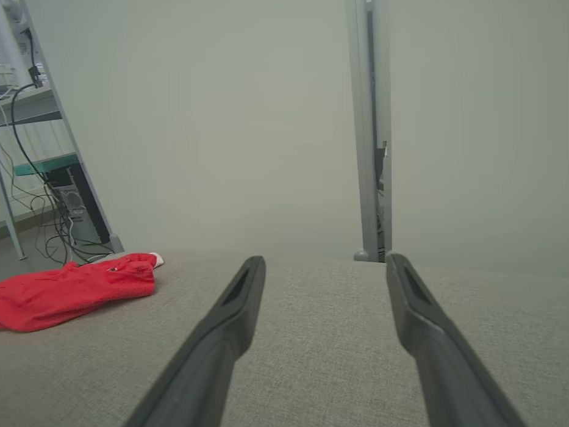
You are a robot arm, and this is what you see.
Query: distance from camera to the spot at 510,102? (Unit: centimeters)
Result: 48.9 centimeters.
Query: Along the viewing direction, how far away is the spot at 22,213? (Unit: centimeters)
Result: 195.9 centimeters.
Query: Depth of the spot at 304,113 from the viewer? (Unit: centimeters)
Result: 67.7 centimeters.
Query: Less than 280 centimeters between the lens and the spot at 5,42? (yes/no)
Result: Yes.
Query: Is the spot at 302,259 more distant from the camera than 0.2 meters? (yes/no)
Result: Yes.
